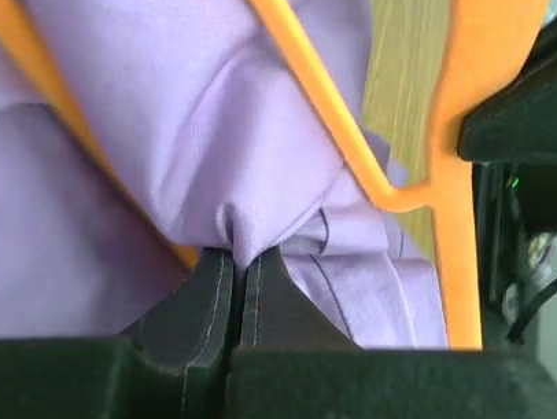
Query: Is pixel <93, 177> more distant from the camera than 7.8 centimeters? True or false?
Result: True.
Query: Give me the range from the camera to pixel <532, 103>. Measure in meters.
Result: 0.128 meters.
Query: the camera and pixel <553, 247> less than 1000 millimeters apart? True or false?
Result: True.
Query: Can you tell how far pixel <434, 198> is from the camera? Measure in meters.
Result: 0.154 meters.
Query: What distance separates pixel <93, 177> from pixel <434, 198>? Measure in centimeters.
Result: 9.9 centimeters.
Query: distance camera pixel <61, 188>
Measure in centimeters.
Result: 14.8 centimeters.
